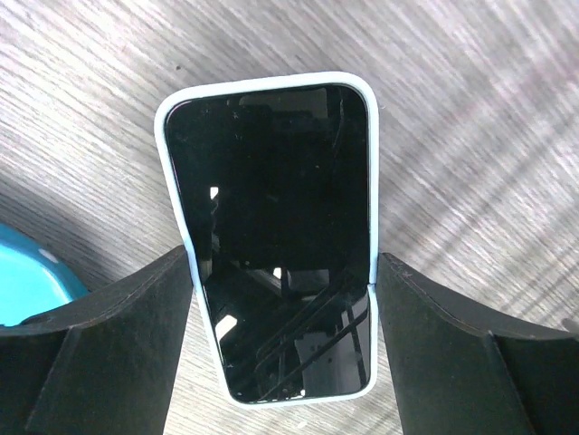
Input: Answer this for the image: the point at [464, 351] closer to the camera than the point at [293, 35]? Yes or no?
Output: Yes
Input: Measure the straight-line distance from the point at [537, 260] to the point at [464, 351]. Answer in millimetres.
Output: The distance is about 134 mm.
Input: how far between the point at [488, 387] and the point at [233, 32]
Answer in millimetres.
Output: Around 123 mm.
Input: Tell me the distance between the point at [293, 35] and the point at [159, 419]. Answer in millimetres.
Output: Roughly 132 mm.
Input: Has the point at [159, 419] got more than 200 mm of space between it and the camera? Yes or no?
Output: No
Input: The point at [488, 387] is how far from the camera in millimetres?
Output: Approximately 64 mm.
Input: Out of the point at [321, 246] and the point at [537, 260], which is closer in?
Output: The point at [321, 246].
